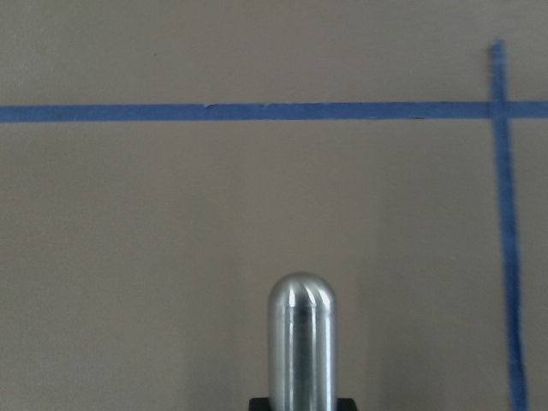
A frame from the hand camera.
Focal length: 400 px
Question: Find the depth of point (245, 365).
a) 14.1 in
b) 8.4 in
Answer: b

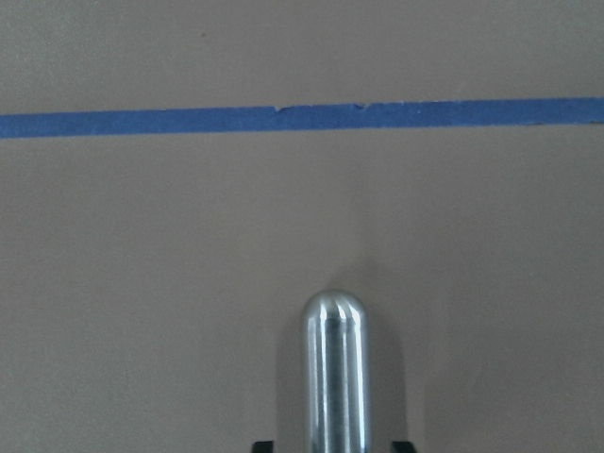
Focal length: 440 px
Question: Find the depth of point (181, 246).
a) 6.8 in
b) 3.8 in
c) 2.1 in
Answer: a

